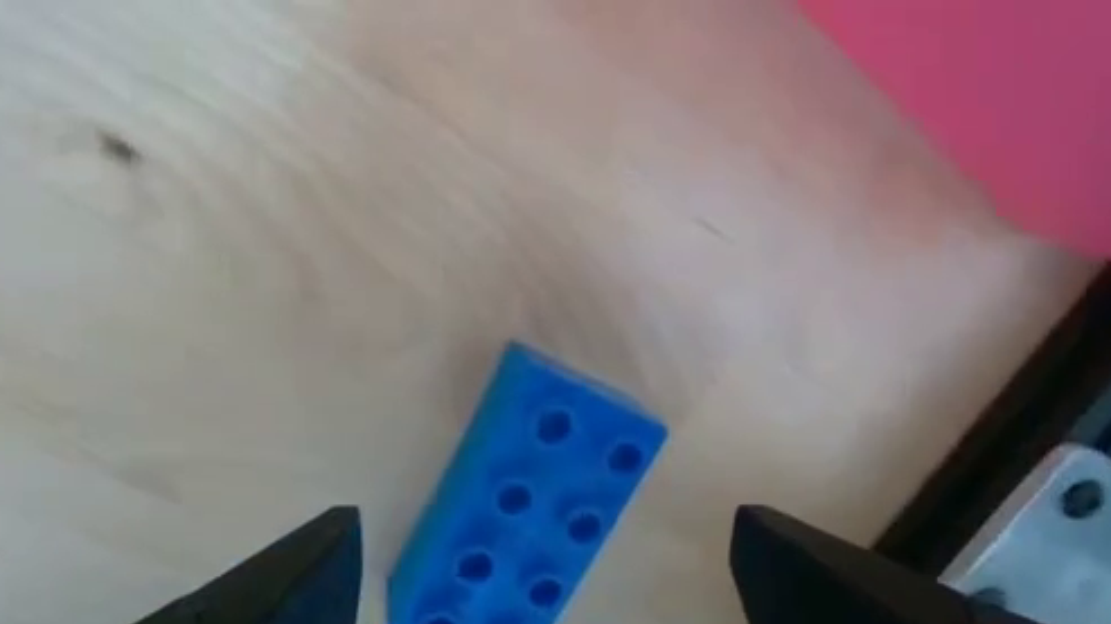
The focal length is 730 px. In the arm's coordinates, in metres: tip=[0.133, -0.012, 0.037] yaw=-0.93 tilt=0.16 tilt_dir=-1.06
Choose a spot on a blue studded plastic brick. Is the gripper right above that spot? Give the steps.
Blue studded plastic brick: at (560, 440)
Going straight down, the gripper lands at: (501, 435)
Offset right in the image ≈ 0.012 m
Offset up in the image ≈ -0.002 m
Image right, in the arm's axes = (cos(yaw), sin(yaw)) = (cos(-0.93), sin(-0.93)) = (0.598, -0.802)
Image up, in the arm's axes = (-sin(yaw), cos(yaw)) = (0.802, 0.598)
Move = offset right · image right + offset up · image up = 0.012 · (0.598, -0.802) + (-0.002) · (0.802, 0.598) = (0.006, -0.011) m
Goal = tip + move = (0.133, -0.012) + (0.006, -0.011) = (0.139, -0.023) m
Length of the move = √(0.006² + (-0.011)²) = 0.013 m
Lined up (within 0.02 m)? 0.013 < 0.02, so yes
